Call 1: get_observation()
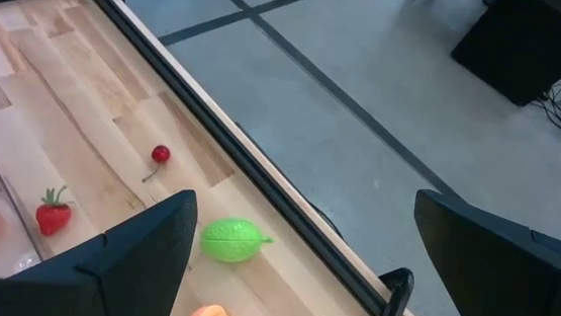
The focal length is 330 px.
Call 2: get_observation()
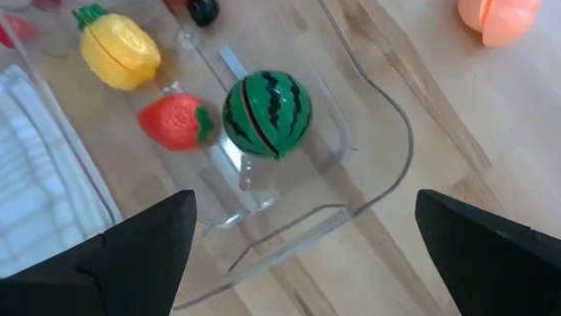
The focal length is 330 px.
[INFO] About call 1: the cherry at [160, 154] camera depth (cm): 42.6
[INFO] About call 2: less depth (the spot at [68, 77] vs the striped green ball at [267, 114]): striped green ball at [267, 114]
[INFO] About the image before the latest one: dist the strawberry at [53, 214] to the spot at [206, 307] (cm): 19.0
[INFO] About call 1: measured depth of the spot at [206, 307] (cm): 33.1
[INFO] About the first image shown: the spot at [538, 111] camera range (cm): 225.3
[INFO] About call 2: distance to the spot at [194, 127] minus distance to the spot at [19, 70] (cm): -4.1
